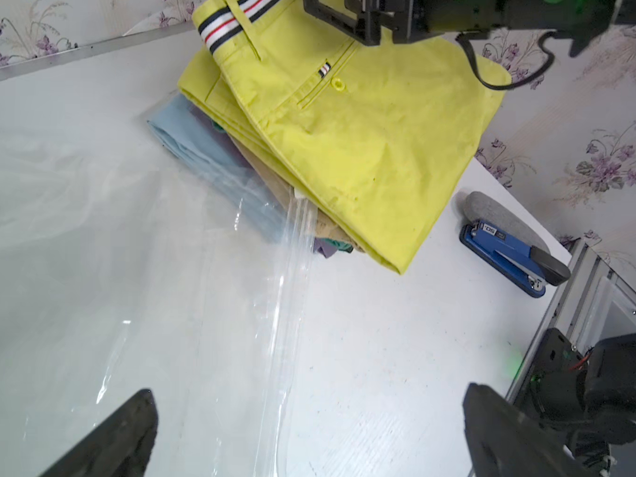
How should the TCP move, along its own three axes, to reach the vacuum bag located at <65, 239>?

left by 26.6 centimeters; down by 7.8 centimeters; forward by 23.2 centimeters

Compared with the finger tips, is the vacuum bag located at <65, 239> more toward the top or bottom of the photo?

top

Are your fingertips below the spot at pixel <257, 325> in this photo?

yes

